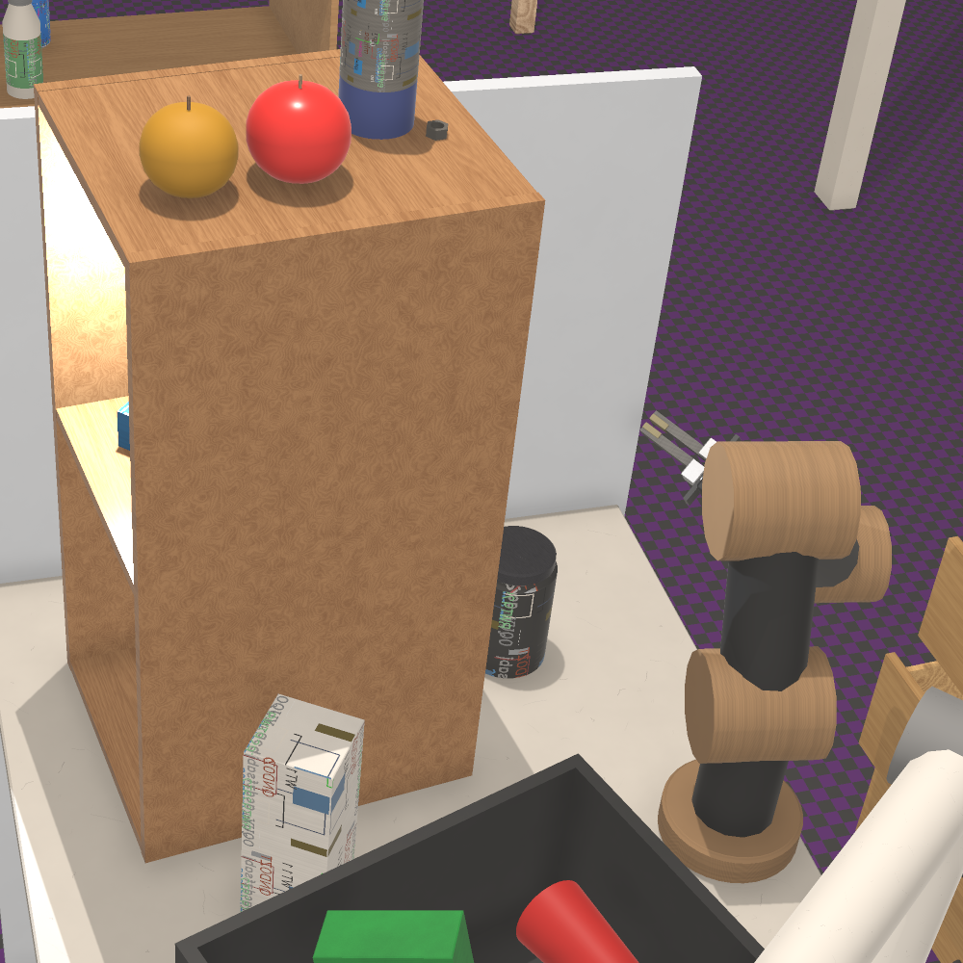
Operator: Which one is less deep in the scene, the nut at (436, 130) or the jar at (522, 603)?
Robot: the nut
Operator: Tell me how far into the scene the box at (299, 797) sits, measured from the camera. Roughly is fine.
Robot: 1.6 meters
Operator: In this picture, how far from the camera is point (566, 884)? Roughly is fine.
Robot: 1.6 meters
